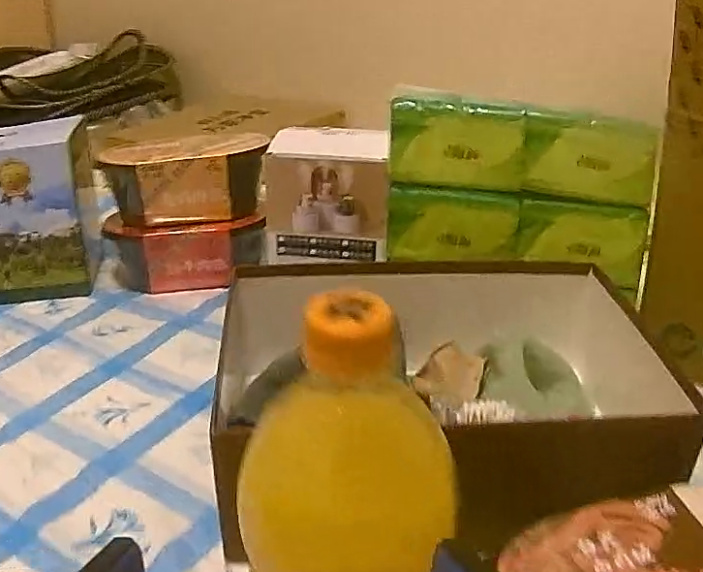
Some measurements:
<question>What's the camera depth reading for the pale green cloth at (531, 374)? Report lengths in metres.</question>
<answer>0.617</answer>
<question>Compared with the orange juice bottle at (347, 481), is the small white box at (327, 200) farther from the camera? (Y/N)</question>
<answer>Y</answer>
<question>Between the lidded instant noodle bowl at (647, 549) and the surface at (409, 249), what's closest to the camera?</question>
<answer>lidded instant noodle bowl at (647, 549)</answer>
